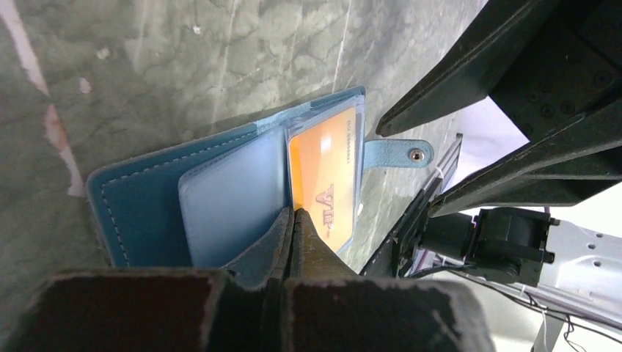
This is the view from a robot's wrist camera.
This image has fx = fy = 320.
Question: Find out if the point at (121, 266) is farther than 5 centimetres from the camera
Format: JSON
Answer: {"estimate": true}

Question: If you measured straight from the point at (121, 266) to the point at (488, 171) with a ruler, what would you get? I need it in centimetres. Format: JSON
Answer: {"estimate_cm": 13.3}

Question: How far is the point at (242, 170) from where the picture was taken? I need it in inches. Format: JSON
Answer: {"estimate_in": 4.6}

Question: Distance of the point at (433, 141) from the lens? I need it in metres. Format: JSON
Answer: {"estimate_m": 0.423}

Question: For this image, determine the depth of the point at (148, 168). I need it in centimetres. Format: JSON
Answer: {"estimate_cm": 9.0}

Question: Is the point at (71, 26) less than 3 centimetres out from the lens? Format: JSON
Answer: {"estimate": false}

